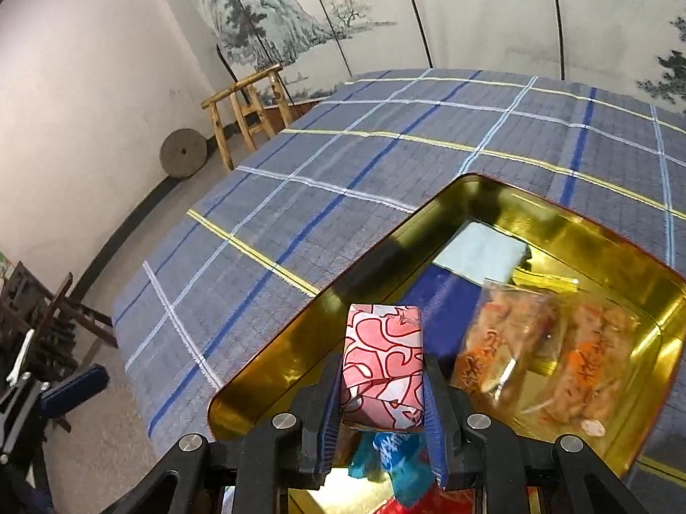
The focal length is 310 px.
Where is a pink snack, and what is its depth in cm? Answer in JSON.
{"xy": [382, 384], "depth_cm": 10.5}
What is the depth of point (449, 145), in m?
0.32
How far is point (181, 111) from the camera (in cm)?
218.1
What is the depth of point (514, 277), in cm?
18.2
